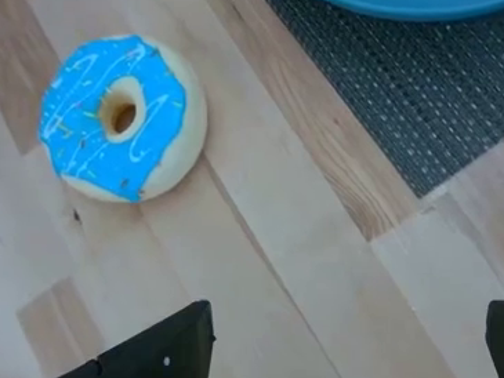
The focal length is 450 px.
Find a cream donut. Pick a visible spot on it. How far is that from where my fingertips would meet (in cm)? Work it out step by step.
Where the fingertips would meet: pixel (351, 318), depth ≈ 10.9 cm
Cream donut: pixel (123, 122), depth ≈ 22.3 cm
Forward = object depth − fingertip depth = 22.3 − 10.9 = 11.4 cm
Right of the fingertips ≈ -10.2 cm
Down from the fingertips ≈ -7.8 cm
Total distance = √(forward² + right² + down²) = √(11.4² + (-10.2)² + (-7.8)²) = 17.2 cm
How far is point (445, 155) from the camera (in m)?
0.20
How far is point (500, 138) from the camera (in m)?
0.20
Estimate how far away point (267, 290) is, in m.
0.21
